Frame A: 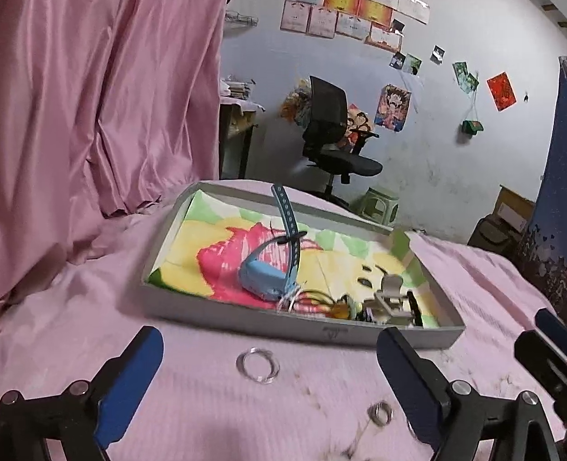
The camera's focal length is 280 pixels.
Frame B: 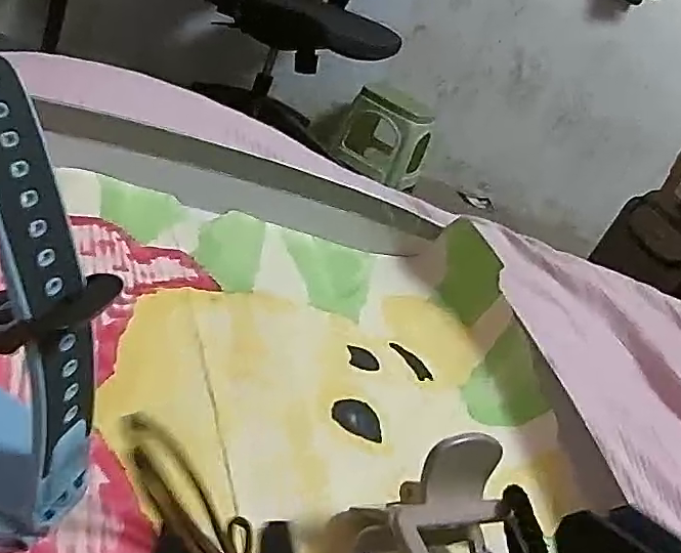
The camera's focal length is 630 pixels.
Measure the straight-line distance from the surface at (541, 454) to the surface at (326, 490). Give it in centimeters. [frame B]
approximately 13.1 cm
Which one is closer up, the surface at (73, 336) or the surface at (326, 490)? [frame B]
the surface at (73, 336)
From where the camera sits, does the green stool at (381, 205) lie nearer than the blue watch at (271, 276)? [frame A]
no
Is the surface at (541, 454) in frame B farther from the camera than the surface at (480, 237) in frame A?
no
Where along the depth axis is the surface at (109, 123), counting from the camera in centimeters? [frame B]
approximately 30.8 cm
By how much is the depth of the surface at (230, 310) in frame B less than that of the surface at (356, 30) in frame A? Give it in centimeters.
165.2 cm
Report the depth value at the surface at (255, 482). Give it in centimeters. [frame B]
approximately 20.3 cm
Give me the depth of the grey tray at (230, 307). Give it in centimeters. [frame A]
approximately 21.9 cm
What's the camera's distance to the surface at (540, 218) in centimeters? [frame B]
approximately 295.8 cm
